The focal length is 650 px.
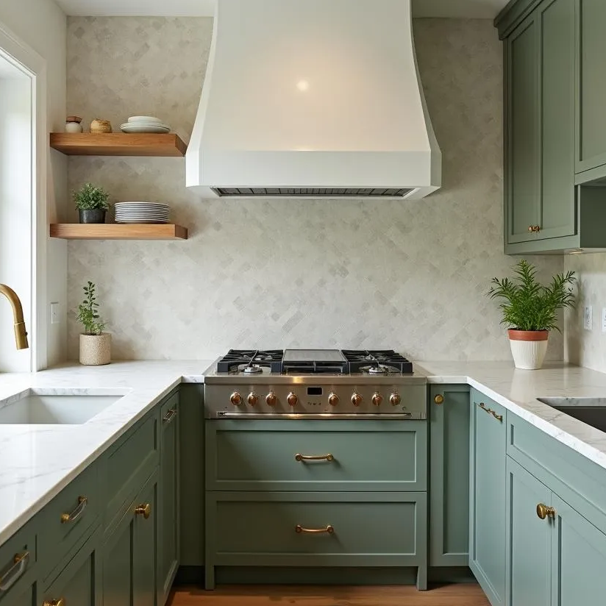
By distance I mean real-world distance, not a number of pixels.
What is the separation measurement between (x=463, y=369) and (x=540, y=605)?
3.78 feet

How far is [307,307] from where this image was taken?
10.6ft

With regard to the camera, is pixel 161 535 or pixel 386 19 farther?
pixel 386 19

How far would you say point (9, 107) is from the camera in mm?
2755

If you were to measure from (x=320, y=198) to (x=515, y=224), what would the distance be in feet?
3.09

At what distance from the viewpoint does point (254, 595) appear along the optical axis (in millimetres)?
2754

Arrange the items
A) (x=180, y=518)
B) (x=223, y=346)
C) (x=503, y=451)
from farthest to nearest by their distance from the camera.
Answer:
(x=223, y=346)
(x=180, y=518)
(x=503, y=451)

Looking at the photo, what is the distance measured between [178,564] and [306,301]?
1319 millimetres

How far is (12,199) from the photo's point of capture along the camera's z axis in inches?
109

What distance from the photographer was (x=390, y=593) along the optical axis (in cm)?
278

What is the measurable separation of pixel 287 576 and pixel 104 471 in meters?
1.44

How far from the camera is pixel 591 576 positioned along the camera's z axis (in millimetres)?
1625

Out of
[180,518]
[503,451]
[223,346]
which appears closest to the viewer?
[503,451]

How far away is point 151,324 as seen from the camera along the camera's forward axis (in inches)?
127

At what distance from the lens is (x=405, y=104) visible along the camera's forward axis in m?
2.77

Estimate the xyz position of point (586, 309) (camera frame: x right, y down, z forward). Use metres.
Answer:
(1.32, 0.03, 3.00)

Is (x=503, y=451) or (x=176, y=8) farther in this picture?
(x=176, y=8)

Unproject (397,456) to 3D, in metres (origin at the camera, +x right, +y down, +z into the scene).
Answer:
(0.40, 0.64, 2.74)

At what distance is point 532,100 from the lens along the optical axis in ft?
9.20

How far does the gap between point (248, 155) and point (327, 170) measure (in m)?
0.33

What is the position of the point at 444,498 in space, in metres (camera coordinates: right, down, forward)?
(0.60, 0.83, 2.77)

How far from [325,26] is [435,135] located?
78 cm
